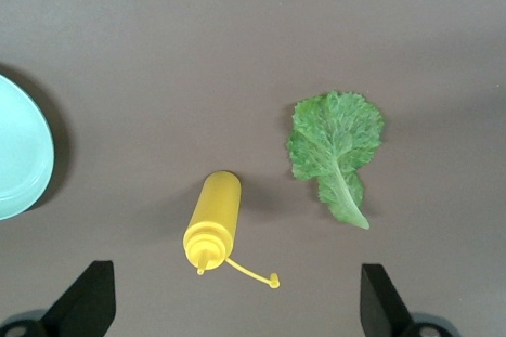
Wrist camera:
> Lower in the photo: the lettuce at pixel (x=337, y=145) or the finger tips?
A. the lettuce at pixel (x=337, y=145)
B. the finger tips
B.
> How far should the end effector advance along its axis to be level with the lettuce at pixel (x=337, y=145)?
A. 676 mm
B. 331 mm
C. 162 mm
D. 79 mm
B.
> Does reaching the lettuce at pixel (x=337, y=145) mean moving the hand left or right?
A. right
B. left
A.
